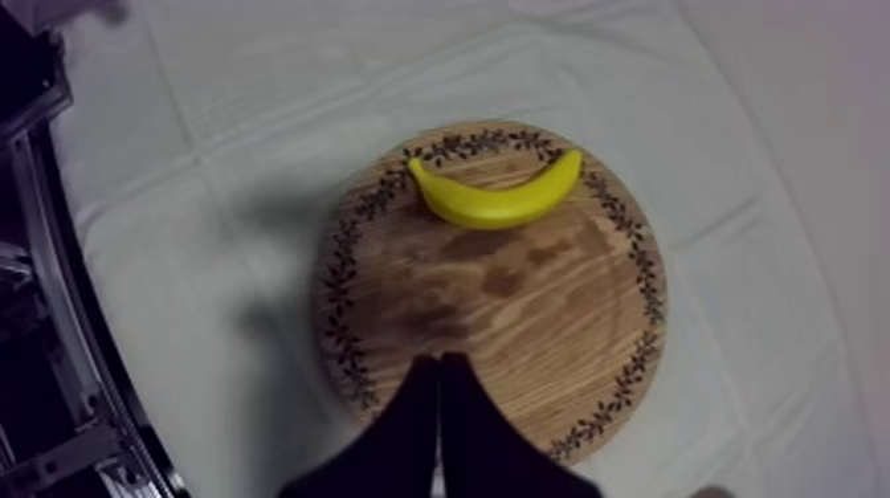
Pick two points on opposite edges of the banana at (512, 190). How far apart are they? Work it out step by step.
Real size ~ 12.5 cm
Edges: (423, 195), (572, 187)
Size in the image = sqrt((572 - 423)**2 + (195 - 187)**2) = 149 px
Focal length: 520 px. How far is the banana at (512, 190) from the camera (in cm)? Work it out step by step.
Distance from the camera = focal length * real size / size in the image = 520 * 12.5 / 149 = 43.6 cm
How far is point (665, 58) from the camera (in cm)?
51.0
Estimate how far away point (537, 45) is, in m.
0.48
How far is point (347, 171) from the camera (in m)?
0.42
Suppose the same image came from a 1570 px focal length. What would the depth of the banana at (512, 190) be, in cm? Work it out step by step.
Distance from the camera = focal length * real size / size in the image = 1570 * 12.5 / 149 = 131.7 cm
